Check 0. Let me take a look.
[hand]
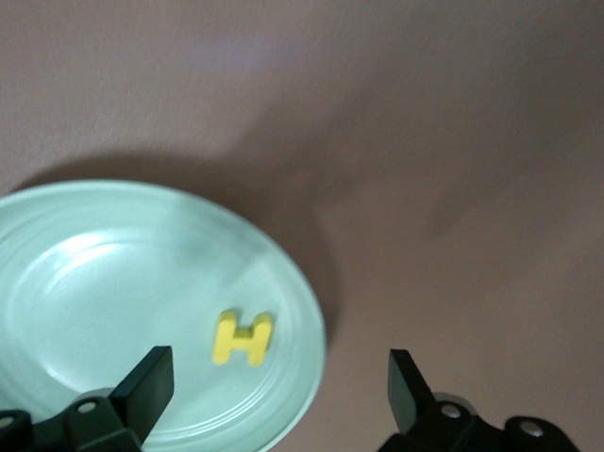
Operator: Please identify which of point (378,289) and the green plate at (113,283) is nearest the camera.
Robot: the green plate at (113,283)
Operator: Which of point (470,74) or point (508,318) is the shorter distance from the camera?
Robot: point (470,74)
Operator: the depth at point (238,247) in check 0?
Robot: 184 millimeters
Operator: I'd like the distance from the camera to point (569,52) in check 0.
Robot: 178 millimeters
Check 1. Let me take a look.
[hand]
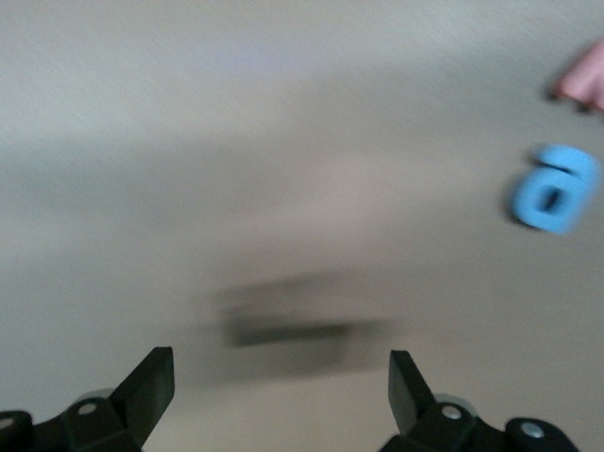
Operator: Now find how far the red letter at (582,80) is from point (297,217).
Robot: 121 millimeters
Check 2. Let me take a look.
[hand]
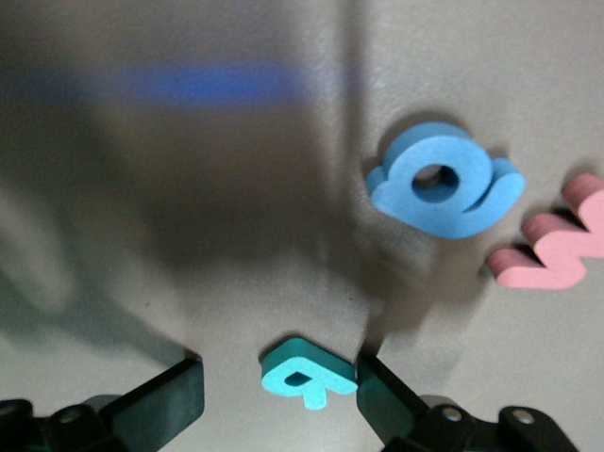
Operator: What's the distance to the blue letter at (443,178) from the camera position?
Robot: 87 millimeters
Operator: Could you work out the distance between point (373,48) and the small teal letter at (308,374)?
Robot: 105 millimeters
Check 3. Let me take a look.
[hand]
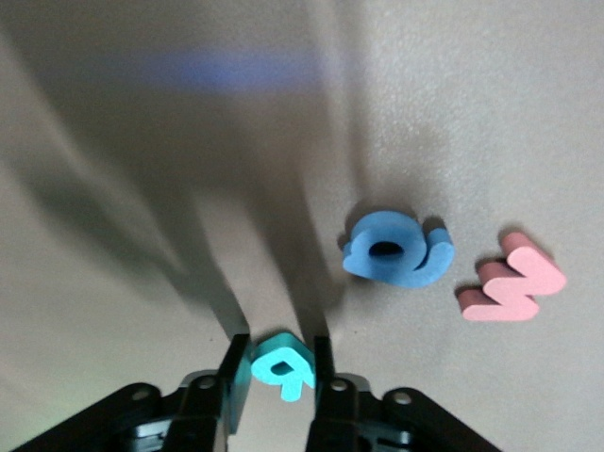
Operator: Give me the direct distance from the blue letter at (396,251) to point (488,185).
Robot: 34 millimeters
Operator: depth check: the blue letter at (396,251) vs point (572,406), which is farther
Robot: point (572,406)
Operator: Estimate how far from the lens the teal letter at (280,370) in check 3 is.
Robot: 159 millimeters
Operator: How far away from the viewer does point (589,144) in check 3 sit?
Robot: 99 millimeters
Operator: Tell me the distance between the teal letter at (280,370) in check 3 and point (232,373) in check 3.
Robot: 36 millimeters
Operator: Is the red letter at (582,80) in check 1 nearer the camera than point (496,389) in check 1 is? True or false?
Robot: true
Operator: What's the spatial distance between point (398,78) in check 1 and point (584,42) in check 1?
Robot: 69 millimeters
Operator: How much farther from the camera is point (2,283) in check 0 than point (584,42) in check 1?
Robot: 45 millimeters
